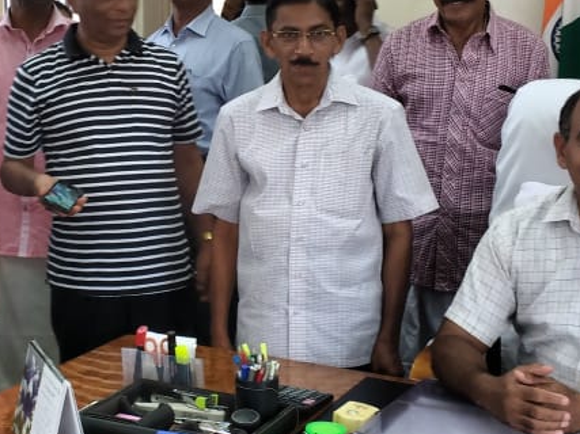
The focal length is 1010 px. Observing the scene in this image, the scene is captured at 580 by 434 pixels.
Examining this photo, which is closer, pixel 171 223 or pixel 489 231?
pixel 489 231

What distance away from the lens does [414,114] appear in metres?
2.88

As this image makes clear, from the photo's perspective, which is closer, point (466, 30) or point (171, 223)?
point (171, 223)

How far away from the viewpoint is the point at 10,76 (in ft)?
9.72

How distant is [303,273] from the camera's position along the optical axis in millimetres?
2182

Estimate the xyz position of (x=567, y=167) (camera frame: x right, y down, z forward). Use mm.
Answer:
(492, -91, 1857)

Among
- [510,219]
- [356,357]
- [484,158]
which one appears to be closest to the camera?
[510,219]

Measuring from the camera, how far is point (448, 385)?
1763mm

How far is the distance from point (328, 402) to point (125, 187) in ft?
2.78

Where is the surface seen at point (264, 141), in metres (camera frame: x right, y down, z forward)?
(-0.06, -0.17, 2.21)

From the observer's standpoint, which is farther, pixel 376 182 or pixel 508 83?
pixel 508 83

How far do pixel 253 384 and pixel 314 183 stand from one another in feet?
2.22

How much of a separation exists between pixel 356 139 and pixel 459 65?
751 mm

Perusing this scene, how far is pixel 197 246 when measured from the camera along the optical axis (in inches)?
103

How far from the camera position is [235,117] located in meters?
2.25

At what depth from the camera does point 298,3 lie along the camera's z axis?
2153 millimetres

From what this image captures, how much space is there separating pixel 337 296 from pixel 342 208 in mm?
188

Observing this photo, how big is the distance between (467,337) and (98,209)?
0.93 meters

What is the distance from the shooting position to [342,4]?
3488 millimetres

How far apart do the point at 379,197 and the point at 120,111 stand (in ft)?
2.07

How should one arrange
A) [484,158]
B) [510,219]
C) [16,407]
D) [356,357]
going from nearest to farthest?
[16,407] → [510,219] → [356,357] → [484,158]

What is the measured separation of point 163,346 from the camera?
1.71 meters

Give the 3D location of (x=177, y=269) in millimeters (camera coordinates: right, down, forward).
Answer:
(-271, 124, 2421)
